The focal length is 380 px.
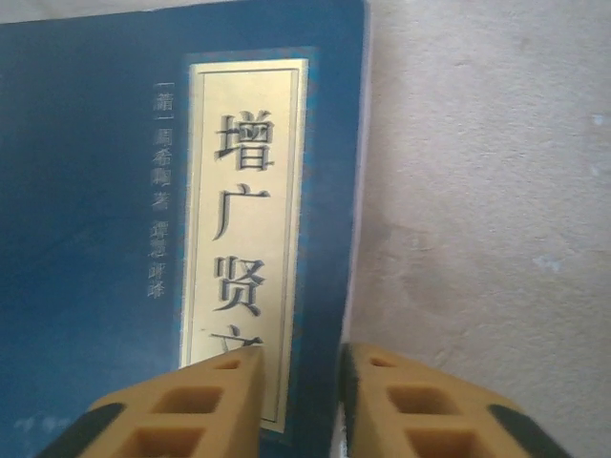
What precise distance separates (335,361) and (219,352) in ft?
0.10

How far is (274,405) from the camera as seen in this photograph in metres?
0.09

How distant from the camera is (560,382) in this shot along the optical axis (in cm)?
9.0

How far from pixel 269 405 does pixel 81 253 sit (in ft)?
0.22

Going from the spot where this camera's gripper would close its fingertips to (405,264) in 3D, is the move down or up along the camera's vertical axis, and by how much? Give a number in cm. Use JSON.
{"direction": "up", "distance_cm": 2.4}

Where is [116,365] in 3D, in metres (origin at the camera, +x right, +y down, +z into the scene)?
(-0.050, 0.038, 0.101)

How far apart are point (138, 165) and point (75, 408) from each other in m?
0.07

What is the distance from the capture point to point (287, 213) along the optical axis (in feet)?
0.29

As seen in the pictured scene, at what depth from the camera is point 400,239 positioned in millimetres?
98

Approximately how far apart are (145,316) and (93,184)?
0.04 meters

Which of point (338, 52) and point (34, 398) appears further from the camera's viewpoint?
point (34, 398)

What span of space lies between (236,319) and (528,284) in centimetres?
7.2

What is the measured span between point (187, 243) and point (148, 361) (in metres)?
0.03

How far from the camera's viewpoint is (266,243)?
90 millimetres

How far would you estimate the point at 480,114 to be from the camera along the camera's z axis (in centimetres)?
9.4

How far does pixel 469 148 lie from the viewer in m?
0.09

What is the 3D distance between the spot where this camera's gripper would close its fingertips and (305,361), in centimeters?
0.6

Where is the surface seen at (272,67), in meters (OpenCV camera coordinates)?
(-0.007, -0.037, 0.088)

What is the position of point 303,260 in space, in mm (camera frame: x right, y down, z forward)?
(0, 8, 88)

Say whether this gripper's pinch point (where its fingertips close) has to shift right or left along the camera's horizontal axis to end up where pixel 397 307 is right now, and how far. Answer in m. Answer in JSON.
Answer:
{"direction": "right", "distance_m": 0.024}

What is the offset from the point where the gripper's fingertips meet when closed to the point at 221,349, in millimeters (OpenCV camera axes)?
(-21, -3, 0)

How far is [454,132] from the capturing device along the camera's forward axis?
0.312ft

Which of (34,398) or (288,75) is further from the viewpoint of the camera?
(34,398)

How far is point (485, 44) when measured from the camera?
93mm
